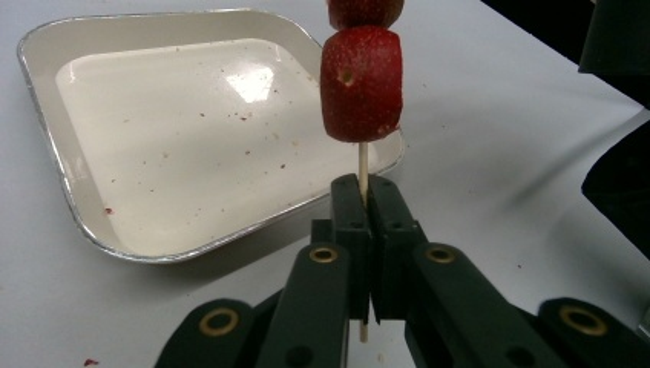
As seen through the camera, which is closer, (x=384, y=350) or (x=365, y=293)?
(x=365, y=293)

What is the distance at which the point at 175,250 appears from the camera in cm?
12.5

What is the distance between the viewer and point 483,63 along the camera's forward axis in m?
0.313

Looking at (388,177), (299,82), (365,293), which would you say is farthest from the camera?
(299,82)

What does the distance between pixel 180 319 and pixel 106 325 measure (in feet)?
0.072

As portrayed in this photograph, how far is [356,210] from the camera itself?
84mm

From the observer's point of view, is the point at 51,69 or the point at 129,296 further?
the point at 51,69

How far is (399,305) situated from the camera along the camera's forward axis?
0.249ft

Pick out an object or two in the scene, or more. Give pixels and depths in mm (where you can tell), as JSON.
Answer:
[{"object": "tray", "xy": [183, 143], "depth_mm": 156}, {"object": "thin wooden skewer", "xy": [364, 163]}]

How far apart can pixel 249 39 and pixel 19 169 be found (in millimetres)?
151

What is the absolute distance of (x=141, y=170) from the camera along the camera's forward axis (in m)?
0.142

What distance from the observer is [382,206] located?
0.085 metres

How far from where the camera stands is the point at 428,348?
0.065 m

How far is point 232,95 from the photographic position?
0.186 meters

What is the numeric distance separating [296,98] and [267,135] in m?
0.039

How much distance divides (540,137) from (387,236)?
241 mm

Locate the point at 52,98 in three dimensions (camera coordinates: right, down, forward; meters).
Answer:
(-0.122, -0.038, 0.149)

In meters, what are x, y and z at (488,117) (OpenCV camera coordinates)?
(0.126, -0.050, 0.252)
